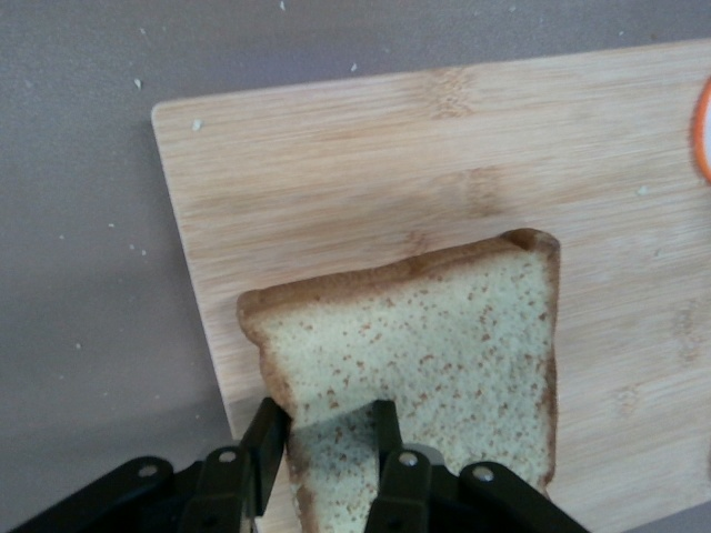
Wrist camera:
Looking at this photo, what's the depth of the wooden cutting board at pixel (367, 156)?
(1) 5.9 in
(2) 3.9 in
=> 1
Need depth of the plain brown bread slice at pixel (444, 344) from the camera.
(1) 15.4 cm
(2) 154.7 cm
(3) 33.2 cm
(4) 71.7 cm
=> 1
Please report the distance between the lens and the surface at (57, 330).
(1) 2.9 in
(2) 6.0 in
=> 2
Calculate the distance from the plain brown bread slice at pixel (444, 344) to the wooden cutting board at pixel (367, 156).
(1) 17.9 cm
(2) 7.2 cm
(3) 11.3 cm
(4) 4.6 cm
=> 2
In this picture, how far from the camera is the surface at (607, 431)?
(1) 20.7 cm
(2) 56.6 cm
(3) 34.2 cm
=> 1
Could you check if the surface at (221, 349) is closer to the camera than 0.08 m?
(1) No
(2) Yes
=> 1
